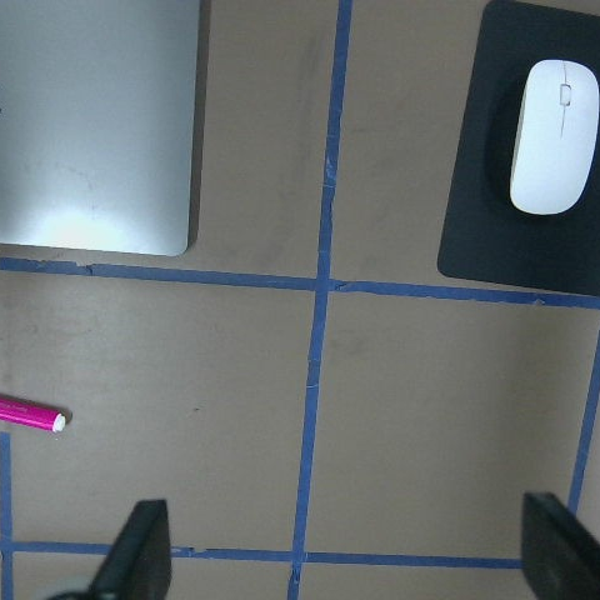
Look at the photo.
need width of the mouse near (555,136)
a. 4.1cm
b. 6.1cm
b
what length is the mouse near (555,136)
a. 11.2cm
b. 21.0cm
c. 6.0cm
a
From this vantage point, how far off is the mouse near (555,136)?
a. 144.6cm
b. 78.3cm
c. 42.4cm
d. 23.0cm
c
